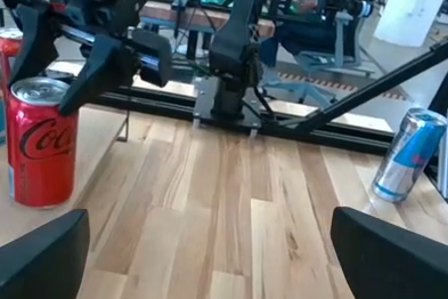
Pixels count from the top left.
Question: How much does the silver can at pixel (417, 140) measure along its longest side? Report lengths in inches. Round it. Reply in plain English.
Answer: At its longest, the silver can at pixel (417, 140) measures roughly 6 in.

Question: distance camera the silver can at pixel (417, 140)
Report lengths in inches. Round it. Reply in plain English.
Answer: The silver can at pixel (417, 140) has a depth from the camera of 20 in.

